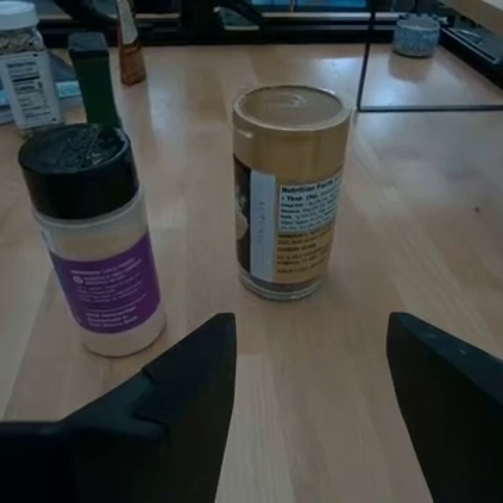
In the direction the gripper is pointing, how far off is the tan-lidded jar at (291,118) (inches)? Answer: 5.4 inches
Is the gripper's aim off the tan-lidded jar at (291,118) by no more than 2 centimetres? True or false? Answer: false
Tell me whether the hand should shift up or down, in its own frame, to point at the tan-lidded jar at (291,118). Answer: up
